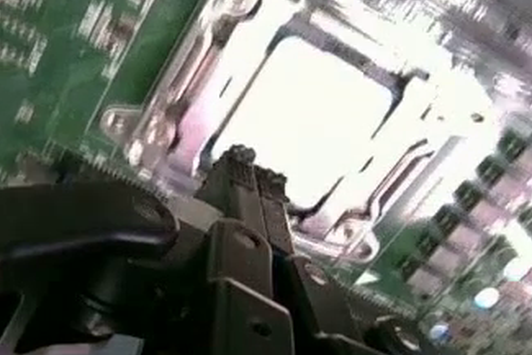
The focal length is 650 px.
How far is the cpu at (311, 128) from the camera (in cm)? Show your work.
True size ≈ 3.9 cm
Opposite edges: (248, 90), (357, 156)
Size in the image = √((357 − 248)² + (156 − 90)²) = 127 px
Distance = focal length × true size ÷ size in the image = 650 × 3.9 ÷ 127 = 20.0 cm
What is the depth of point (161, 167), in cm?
20.2
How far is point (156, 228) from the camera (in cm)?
11.0
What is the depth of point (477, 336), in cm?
24.3
